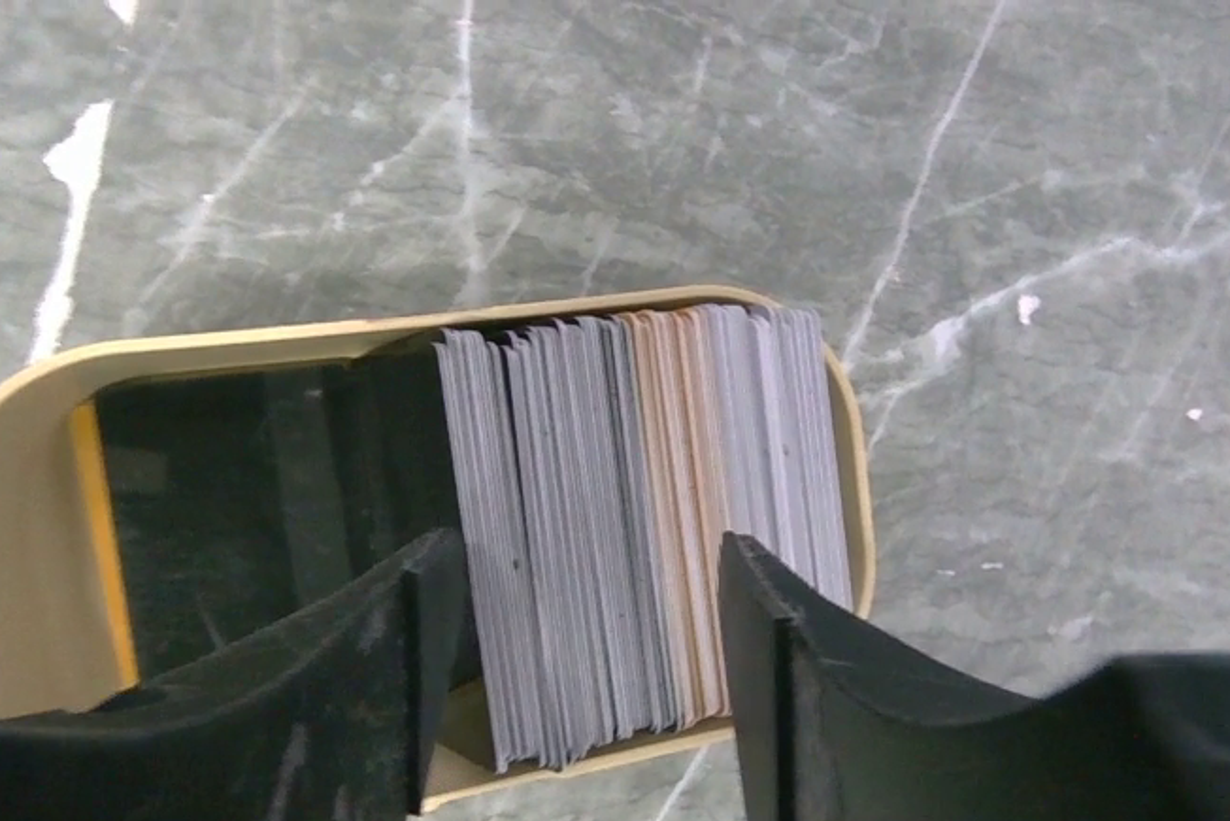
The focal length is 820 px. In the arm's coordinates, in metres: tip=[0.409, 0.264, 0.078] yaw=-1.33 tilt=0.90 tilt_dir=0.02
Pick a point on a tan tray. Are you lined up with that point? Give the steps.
Tan tray: at (19, 570)
Spot straight below the gripper: (577, 545)
Error right in the picture ≈ -0.106 m
Error up in the picture ≈ -0.005 m
Picture right, in the arm's axes = (cos(yaw), sin(yaw)) = (cos(-1.33), sin(-1.33)) = (0.238, -0.971)
Picture up, in the arm's axes = (-sin(yaw), cos(yaw)) = (0.971, 0.238)
Move = error right × picture right + error up × picture up = -0.106 × (0.238, -0.971) + (-0.005) × (0.971, 0.238) = (-0.030, 0.102) m
New position = tip + move = (0.409, 0.264) + (-0.030, 0.102) = (0.379, 0.366) m
Distance to move = √((-0.030)² + 0.102²) = 0.106 m
Lined up (within 0.02 m)? 0.106 ≥ 0.02, so no
